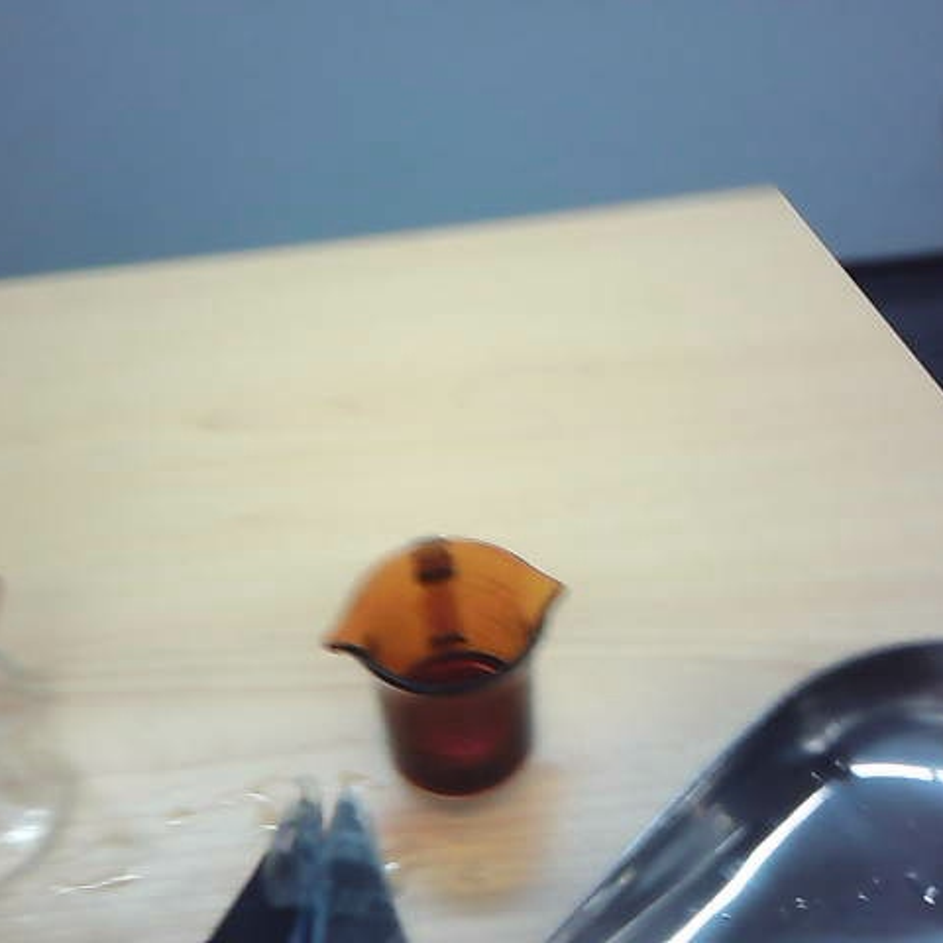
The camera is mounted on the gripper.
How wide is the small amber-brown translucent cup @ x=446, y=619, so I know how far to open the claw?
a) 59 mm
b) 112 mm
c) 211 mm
a
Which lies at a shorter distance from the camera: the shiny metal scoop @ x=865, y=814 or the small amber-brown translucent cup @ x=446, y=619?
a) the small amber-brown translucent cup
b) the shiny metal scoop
b
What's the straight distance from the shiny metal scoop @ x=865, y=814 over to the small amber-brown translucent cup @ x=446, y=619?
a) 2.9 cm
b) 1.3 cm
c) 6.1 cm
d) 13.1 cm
d
